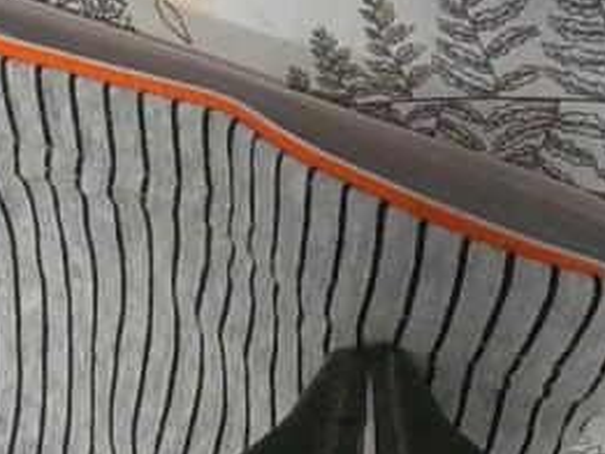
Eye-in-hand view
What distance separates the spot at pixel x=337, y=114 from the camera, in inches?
6.1 in
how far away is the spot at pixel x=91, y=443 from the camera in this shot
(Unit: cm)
20.1 cm
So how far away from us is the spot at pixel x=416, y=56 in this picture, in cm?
15.2 cm
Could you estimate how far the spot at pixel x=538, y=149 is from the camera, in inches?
5.9 in
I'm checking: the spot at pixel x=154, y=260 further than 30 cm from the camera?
no
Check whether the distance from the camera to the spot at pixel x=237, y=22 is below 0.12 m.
no
